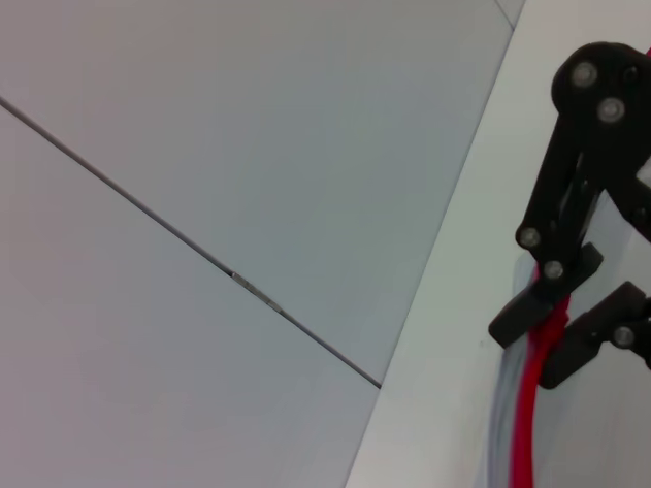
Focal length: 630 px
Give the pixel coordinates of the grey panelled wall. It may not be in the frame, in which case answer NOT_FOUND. [203, 150]
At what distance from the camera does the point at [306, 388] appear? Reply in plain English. Around 44.5 centimeters.
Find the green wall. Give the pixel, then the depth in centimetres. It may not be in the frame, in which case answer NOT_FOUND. NOT_FOUND
